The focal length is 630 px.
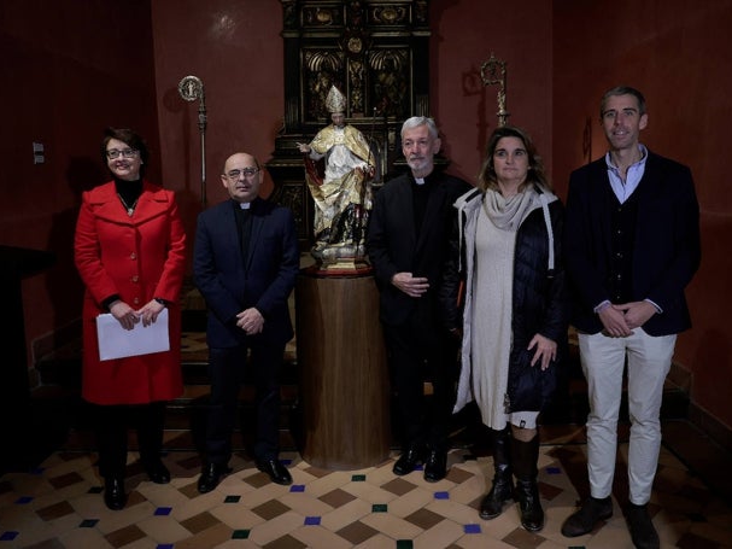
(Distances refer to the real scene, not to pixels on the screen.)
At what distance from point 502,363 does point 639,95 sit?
113cm

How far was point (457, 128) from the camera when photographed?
6425 mm

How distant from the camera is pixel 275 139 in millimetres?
6126

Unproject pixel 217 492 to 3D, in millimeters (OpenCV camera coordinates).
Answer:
(-712, 1047, 3028)

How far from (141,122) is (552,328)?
4.89m

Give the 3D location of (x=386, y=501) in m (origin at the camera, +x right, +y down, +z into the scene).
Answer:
(0.09, 1.05, 2.91)

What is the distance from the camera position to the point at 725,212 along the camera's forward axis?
3285 millimetres

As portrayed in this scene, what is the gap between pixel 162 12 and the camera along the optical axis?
20.6 ft

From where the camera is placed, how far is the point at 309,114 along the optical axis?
619 cm

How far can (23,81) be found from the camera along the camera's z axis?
4022mm

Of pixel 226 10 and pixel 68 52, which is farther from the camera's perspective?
pixel 226 10

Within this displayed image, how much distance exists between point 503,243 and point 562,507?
4.12ft

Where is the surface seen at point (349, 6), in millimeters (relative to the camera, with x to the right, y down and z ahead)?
(-163, -2583, 6086)

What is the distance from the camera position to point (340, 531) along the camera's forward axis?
8.77 feet

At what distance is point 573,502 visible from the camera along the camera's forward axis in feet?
9.38

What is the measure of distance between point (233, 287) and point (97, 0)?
3.48 m

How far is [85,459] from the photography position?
3.41m

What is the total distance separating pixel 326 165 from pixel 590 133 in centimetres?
295

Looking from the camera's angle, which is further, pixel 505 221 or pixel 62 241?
pixel 62 241

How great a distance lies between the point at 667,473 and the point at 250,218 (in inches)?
93.0

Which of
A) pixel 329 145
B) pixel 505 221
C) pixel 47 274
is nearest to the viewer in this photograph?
pixel 505 221

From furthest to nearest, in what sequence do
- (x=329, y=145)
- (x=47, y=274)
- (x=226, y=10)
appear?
(x=226, y=10)
(x=47, y=274)
(x=329, y=145)

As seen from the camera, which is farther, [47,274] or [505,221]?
[47,274]
